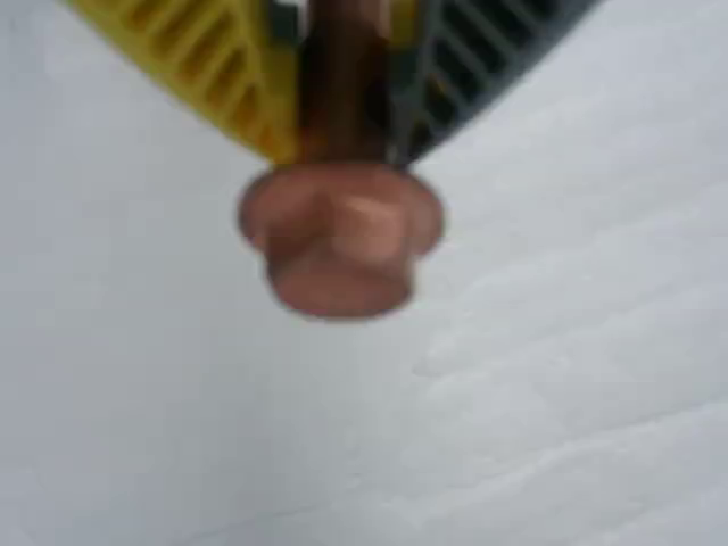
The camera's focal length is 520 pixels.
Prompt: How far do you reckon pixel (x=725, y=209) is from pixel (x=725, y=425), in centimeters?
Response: approximately 10.8 centimetres

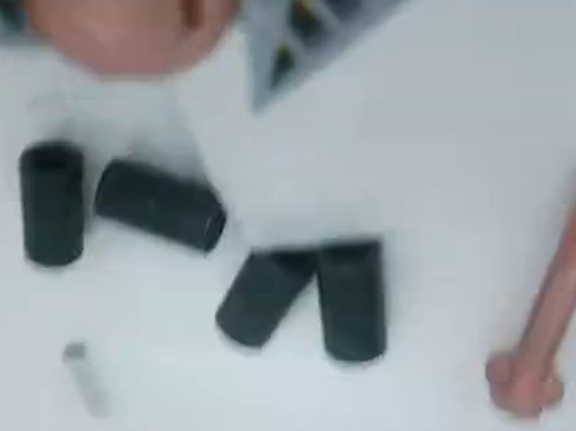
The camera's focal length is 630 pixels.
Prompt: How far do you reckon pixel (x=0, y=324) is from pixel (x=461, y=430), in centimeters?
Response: approximately 14.3 centimetres

